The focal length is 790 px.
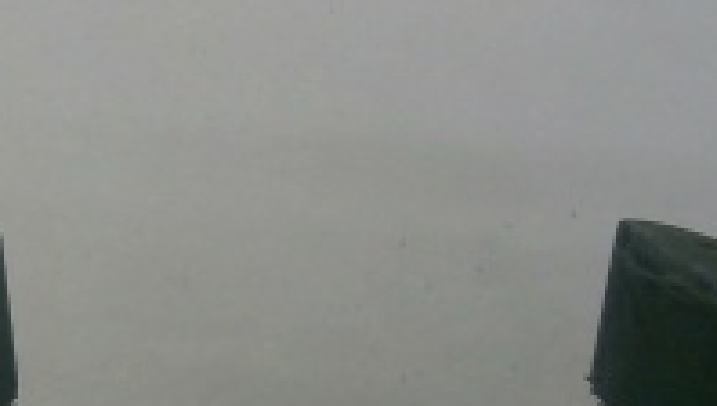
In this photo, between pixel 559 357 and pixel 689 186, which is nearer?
pixel 559 357

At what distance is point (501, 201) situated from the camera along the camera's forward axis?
0.567 feet

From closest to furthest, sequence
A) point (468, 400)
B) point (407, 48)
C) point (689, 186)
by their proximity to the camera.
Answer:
point (468, 400)
point (689, 186)
point (407, 48)

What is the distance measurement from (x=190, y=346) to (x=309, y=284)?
0.089 ft

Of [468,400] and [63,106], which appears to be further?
[63,106]

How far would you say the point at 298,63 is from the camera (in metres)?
0.195

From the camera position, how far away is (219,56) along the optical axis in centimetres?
19.7

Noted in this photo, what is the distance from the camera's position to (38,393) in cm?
14.3

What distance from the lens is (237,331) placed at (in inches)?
6.00

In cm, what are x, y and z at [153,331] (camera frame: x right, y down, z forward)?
(-4.1, 2.5, 15.2)

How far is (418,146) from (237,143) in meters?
0.041

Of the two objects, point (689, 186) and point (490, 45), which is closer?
point (689, 186)

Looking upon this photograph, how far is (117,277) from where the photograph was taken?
0.159m

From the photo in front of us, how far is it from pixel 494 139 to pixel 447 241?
1.16 inches

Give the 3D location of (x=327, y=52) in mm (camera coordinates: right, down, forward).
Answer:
(-8, -37, 198)

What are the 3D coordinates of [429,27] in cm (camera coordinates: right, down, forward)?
(1.6, -4.3, 20.3)

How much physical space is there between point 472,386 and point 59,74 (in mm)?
125

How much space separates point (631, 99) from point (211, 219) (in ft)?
0.324

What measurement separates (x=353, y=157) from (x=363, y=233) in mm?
20

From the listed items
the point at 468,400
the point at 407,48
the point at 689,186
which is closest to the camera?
the point at 468,400

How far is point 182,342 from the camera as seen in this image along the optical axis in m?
0.150

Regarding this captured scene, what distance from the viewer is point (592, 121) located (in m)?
0.186

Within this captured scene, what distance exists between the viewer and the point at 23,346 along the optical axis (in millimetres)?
149
